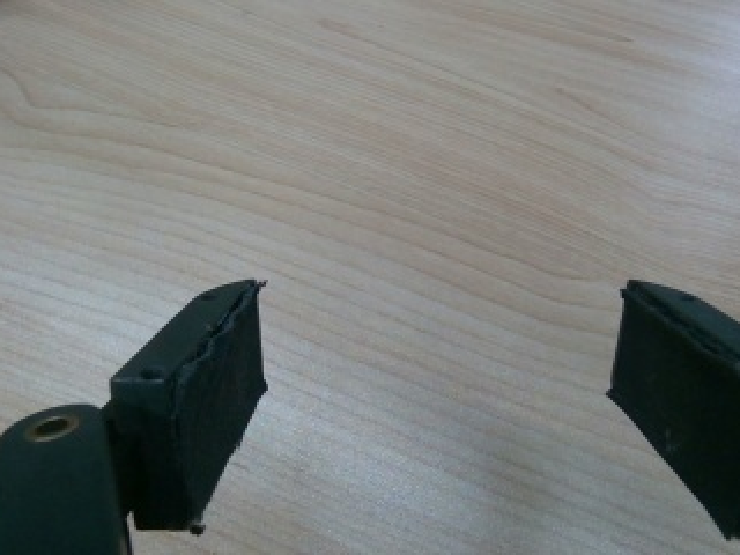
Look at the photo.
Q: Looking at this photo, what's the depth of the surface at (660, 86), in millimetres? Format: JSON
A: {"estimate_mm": 222}
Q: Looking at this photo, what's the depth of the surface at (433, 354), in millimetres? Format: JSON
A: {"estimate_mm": 147}
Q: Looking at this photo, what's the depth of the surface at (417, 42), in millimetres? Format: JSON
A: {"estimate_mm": 235}
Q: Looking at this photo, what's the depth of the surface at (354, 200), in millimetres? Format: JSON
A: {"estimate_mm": 180}
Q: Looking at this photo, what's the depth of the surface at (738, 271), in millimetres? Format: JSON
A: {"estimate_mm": 166}
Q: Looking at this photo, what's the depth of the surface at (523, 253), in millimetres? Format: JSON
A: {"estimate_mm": 168}
